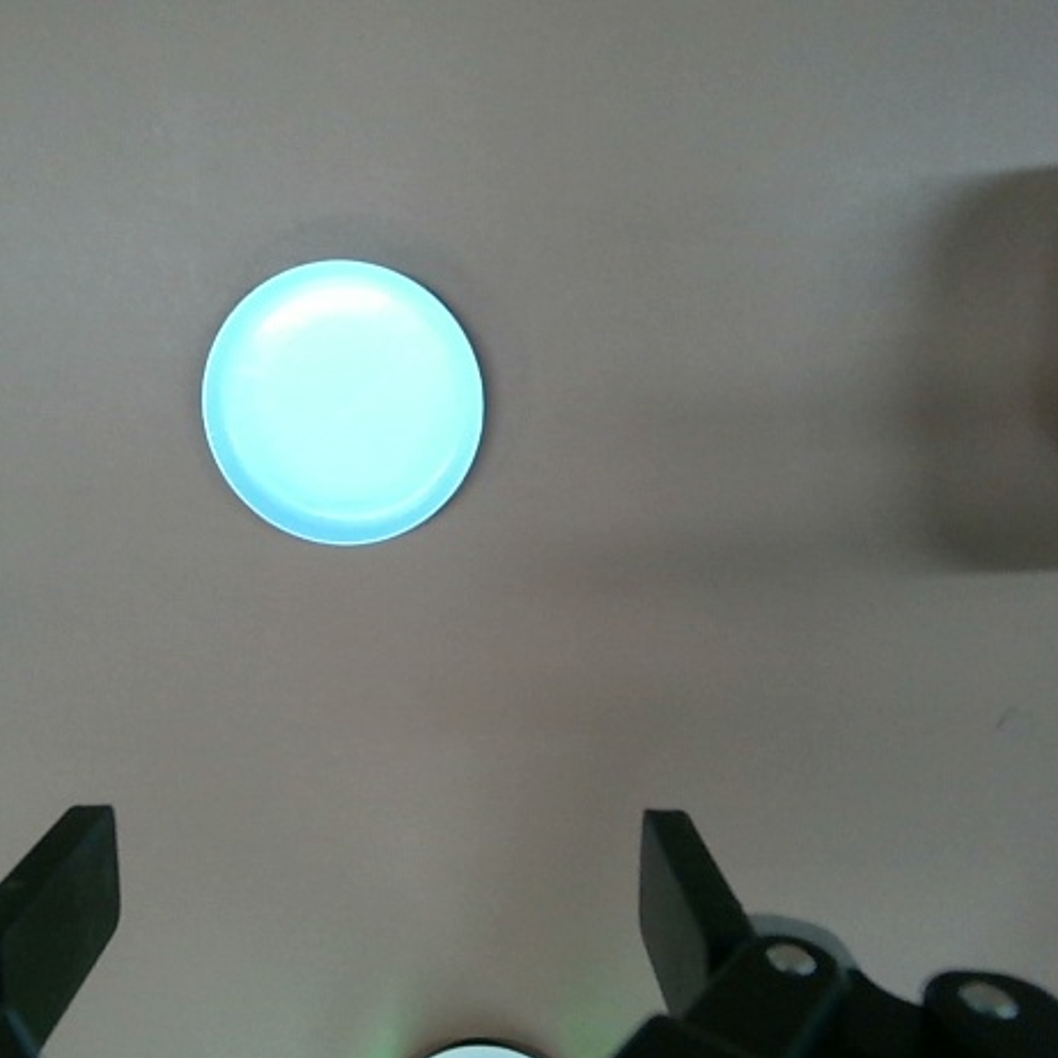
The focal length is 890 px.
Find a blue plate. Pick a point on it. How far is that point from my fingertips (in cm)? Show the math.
Where the fingertips would meet: pixel (378, 860), depth ≈ 16.4 cm
Blue plate: pixel (343, 405), depth ≈ 59.1 cm
Ahead = object depth - fingertip depth = 59.1 - 16.4 = 42.7 cm
Right of the fingertips ≈ -5.0 cm
Down from the fingertips ≈ -14.1 cm
Distance = √(ahead² + right² + down²) = √(42.7² + (-5.0)² + (-14.1)²) = 45.2 cm
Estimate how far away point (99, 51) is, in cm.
55.6
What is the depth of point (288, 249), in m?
0.58
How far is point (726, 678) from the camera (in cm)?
62.4
